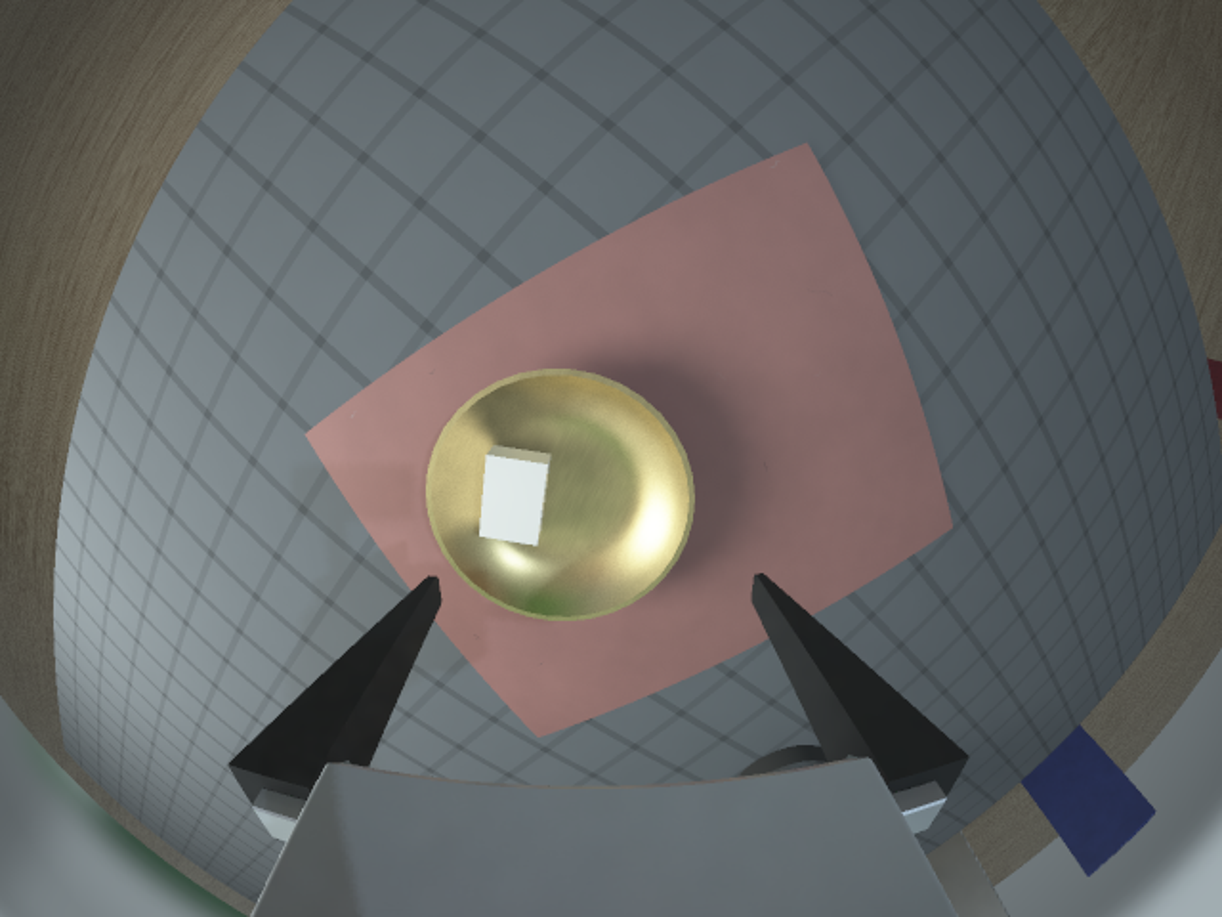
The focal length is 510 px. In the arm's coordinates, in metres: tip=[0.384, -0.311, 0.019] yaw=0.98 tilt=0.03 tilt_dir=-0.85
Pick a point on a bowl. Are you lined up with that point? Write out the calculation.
Bowl: at (590, 495)
Where the gripper would land: (597, 480)
Gap right in the image ≈ -0.003 m
Gap up in the image ≈ -0.008 m
Image right, in the arm's axes = (cos(yaw), sin(yaw)) = (cos(0.98), sin(0.98)) = (0.557, 0.830)
Image up, in the arm's axes = (-sin(yaw), cos(yaw)) = (-0.830, 0.557)
Move = gap right · image right + gap up · image up = -0.003 · (0.557, 0.830) + (-0.008) · (-0.830, 0.557) = (0.005, -0.007) m
Goal = tip + move = (0.384, -0.311) + (0.005, -0.007) = (0.389, -0.318) m
Length of the move = √(0.005² + (-0.007)²) = 0.009 m
Lined up (within 0.02 m)? 0.009 < 0.02, so yes
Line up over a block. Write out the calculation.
Block: at (514, 493)
Where the gripper would land: (597, 480)
Gap right in the image ≈ -0.041 m
Gap up in the image ≈ 0.000 m
Image right, in the arm's axes = (cos(yaw), sin(yaw)) = (cos(0.98), sin(0.98)) = (0.557, 0.830)
Image up, in the arm's axes = (-sin(yaw), cos(yaw)) = (-0.830, 0.557)
Move = gap right · image right + gap up · image up = -0.041 · (0.557, 0.830) + 0.000 · (-0.830, 0.557) = (-0.023, -0.034) m
Goal = tip + move = (0.384, -0.311) + (-0.023, -0.034) = (0.361, -0.345) m
Length of the move = √((-0.023)² + (-0.034)²) = 0.041 m
Lined up to begin with (within 0.02 m)? 0.041 ≥ 0.02, so no
